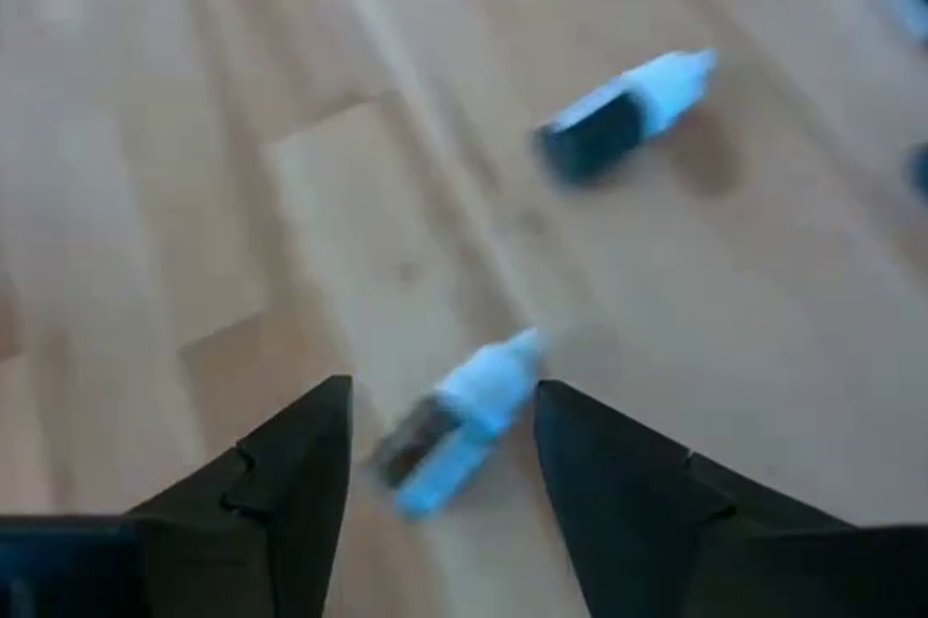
Please report the distance between the fingertips and the small food coloring bottle located at (455, 423). Report lengths in centimeters. A rough figure will do.
Answer: 2 centimetres
